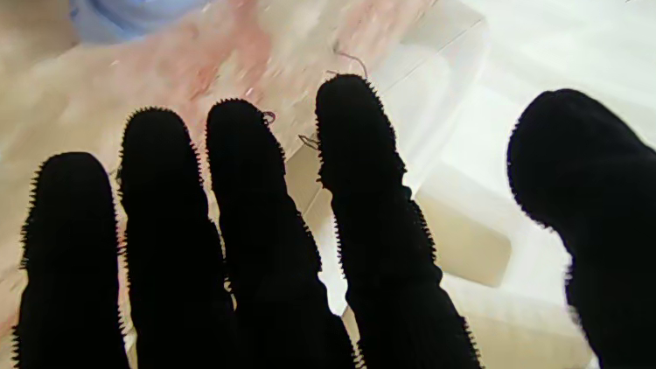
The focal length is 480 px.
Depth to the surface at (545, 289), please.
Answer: 48.8 cm
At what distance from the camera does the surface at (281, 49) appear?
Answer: 36.8 cm
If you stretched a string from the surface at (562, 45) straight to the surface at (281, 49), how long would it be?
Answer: 51.2 cm
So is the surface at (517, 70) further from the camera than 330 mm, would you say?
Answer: yes
